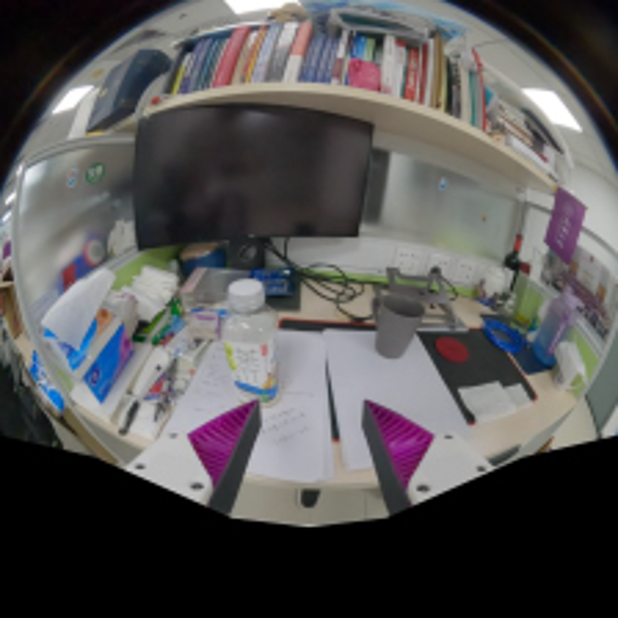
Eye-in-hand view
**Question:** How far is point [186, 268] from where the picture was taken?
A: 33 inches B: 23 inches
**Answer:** B

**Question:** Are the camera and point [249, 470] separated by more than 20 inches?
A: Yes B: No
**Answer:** B

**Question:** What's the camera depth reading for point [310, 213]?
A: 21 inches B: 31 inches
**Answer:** A

